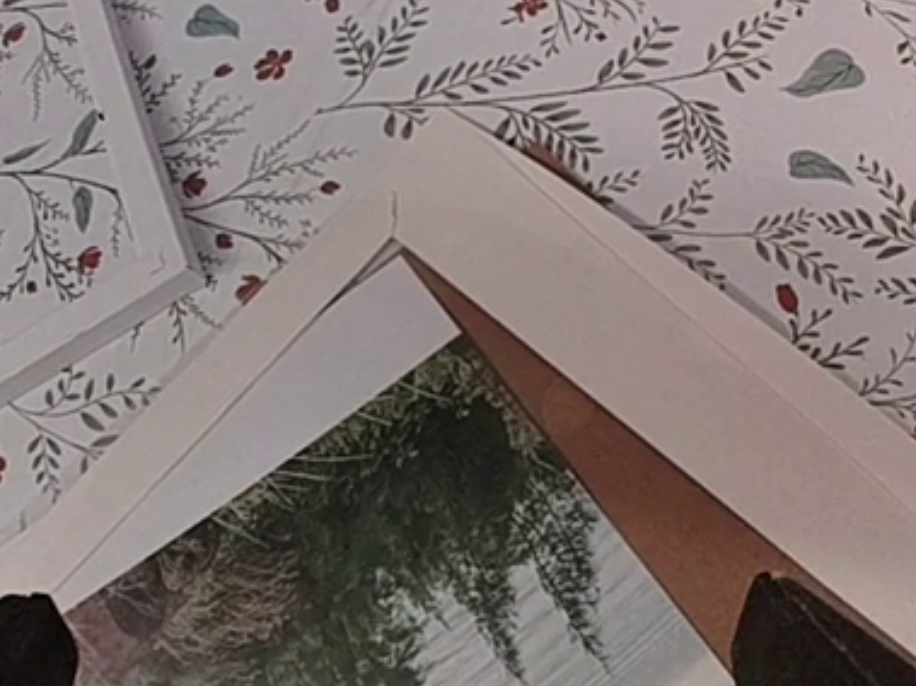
distance gripper fingertips→the board near (648, 472)? Reply in plain English. About 151 mm straight-line.
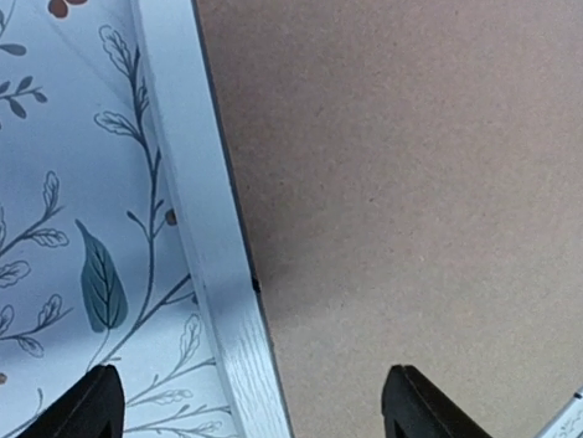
distance gripper fingertips→the board near (404, 132)? Reply in plain English. About 102 mm straight-line.
